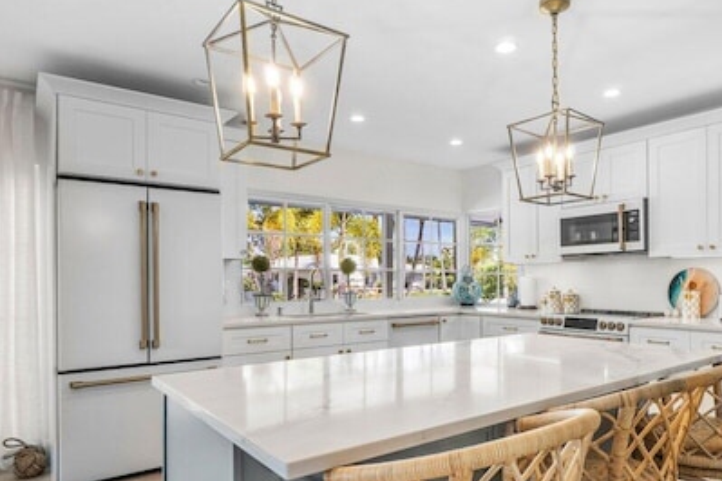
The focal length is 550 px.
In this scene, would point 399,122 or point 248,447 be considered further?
point 399,122

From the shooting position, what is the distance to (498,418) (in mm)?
1308

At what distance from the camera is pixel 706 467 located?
5.08 ft

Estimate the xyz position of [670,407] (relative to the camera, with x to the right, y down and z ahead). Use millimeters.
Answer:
(793, 428, 1310)

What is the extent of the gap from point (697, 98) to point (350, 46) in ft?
8.21

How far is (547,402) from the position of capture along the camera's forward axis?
141cm

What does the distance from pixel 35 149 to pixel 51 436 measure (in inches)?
73.0

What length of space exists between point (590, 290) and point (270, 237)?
9.71 feet

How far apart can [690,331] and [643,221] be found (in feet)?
3.28

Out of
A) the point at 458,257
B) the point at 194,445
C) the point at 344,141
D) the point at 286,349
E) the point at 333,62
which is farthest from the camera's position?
the point at 458,257

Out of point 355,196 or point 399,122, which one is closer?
point 399,122

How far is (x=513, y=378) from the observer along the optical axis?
1.70m

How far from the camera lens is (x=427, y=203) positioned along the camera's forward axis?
5918 mm

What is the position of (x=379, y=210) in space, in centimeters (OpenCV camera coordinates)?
(21, -29, 566)

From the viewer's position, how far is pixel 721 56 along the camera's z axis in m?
3.05

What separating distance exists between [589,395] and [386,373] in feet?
2.17

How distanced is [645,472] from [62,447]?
10.4 feet

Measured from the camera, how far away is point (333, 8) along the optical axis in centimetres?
269

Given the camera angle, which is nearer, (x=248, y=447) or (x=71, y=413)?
(x=248, y=447)

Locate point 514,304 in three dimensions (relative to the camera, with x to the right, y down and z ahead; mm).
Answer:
(1592, 663, 5491)

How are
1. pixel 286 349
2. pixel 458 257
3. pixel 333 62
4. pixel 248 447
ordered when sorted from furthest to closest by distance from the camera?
pixel 458 257, pixel 286 349, pixel 333 62, pixel 248 447

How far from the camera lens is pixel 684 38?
9.31ft

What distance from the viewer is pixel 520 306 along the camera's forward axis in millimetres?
5396
